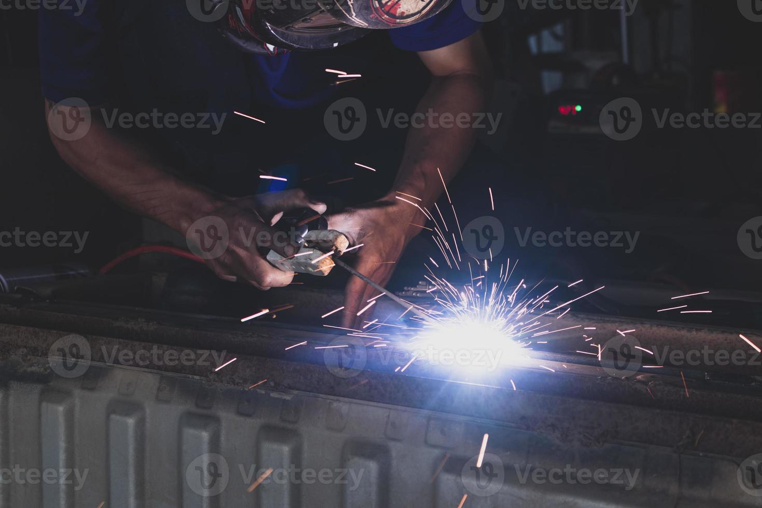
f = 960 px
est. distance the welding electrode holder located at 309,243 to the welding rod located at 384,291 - 14.2 cm
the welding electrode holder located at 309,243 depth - 124.9 cm
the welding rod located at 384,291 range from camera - 132.7 cm
